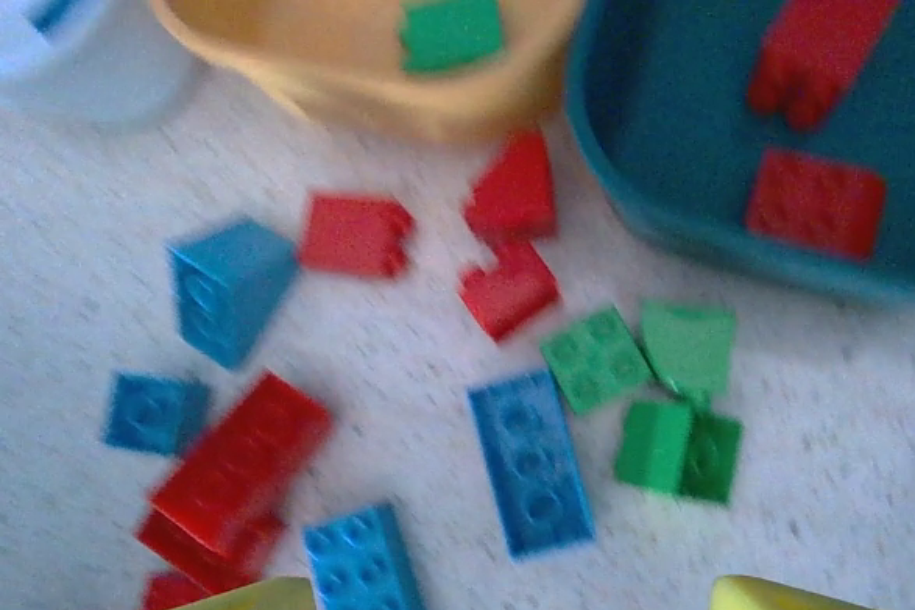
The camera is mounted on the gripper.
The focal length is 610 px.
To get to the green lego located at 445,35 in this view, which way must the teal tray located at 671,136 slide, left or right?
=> left
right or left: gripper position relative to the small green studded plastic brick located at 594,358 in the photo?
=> left
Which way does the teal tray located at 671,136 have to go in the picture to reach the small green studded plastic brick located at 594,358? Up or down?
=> down
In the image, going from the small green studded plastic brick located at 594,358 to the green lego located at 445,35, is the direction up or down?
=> up
